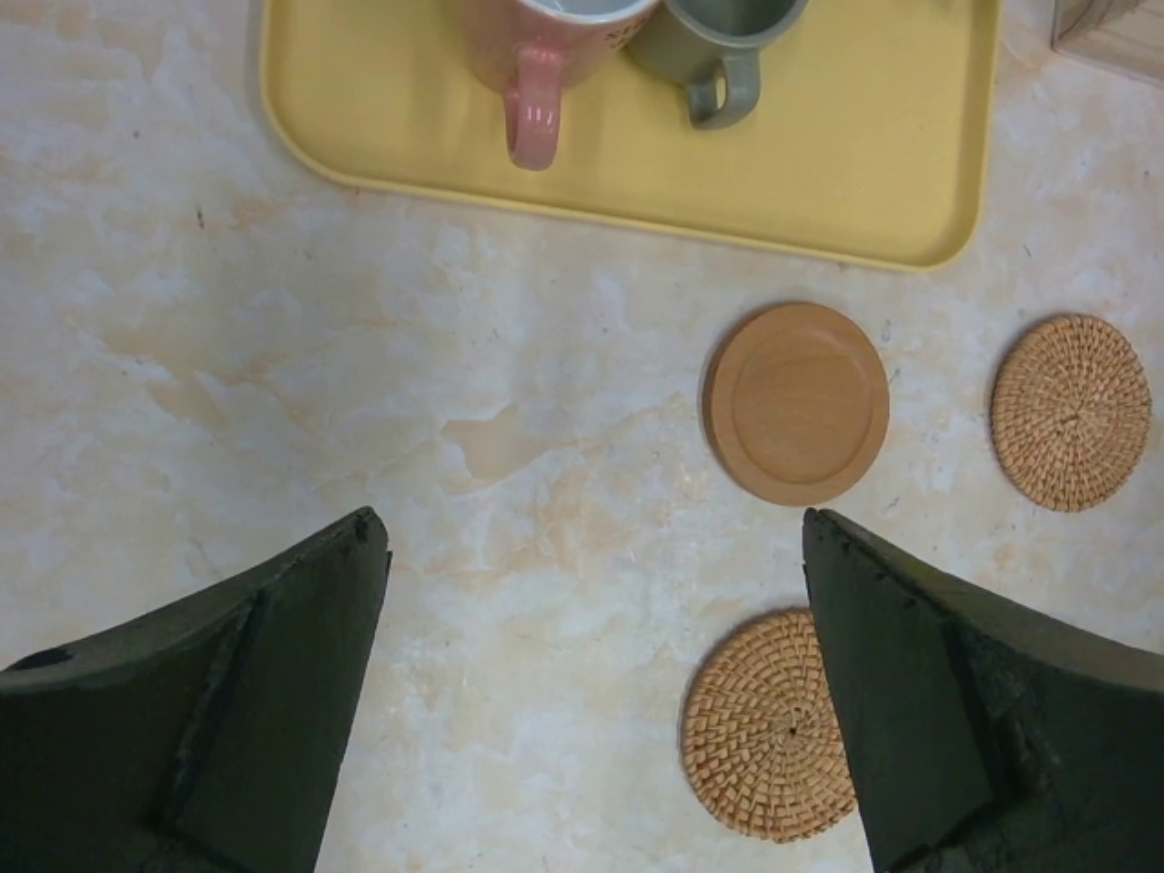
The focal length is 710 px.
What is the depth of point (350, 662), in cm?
12.7
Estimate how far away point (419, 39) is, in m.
0.27
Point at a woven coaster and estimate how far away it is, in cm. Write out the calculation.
Pixel: (1073, 399)
Opposite edges: (1071, 315), (1071, 511)
Size in the image = 511 - 315 = 196 px
Actual size ~ 9.9 cm
Distance from the camera = focal length * actual size / size in the image = 710 * 9.9 / 196 = 35.9 cm
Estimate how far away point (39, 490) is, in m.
0.25
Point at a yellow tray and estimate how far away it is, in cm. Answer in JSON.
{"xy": [859, 159], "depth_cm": 31.9}
